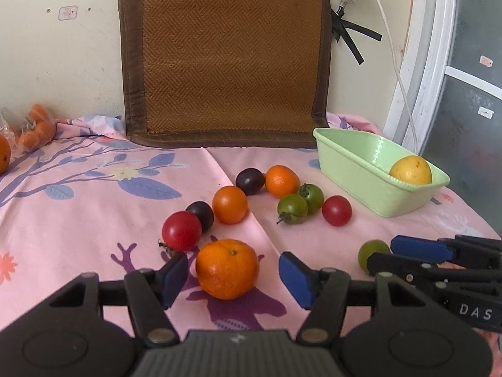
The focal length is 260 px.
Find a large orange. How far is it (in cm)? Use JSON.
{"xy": [228, 269], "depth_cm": 14.3}
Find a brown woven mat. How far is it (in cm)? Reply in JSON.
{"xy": [228, 52], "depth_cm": 39.1}
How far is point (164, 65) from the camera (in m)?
0.375
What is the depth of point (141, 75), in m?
0.374
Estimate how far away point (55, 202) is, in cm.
20.8
